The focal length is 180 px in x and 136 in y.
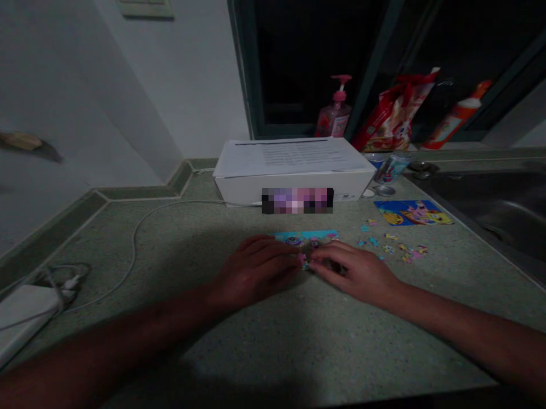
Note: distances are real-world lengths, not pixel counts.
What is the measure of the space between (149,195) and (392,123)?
73.5 cm

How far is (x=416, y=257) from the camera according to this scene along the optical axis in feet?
1.050

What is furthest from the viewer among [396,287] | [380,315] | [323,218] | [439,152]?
[439,152]

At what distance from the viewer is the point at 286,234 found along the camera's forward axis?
0.378 meters

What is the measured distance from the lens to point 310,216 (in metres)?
0.418

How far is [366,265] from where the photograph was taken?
221 millimetres

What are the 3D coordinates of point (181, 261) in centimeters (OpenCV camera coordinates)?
(-16.9, 14.1, 33.9)

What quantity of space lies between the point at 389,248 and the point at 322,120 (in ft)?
1.576

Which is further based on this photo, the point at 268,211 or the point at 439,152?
the point at 439,152

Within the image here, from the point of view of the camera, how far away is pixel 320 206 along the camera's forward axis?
1.388 ft

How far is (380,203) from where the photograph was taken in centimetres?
44.1

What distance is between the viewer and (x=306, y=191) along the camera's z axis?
42.2cm

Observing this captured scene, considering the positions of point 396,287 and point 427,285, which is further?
point 427,285

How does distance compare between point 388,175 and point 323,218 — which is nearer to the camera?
point 323,218

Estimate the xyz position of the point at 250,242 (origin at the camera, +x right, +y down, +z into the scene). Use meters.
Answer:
(-0.032, 0.074, 0.265)

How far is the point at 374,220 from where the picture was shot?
395mm

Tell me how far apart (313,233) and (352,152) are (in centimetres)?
27.6

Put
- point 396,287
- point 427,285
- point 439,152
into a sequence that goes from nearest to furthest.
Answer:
1. point 396,287
2. point 427,285
3. point 439,152

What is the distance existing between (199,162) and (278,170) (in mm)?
350

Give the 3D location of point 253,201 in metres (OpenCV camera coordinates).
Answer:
(-0.045, -0.010, 0.419)

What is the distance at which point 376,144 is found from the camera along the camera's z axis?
540 mm

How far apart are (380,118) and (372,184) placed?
254 mm

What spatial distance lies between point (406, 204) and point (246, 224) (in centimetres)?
41.1
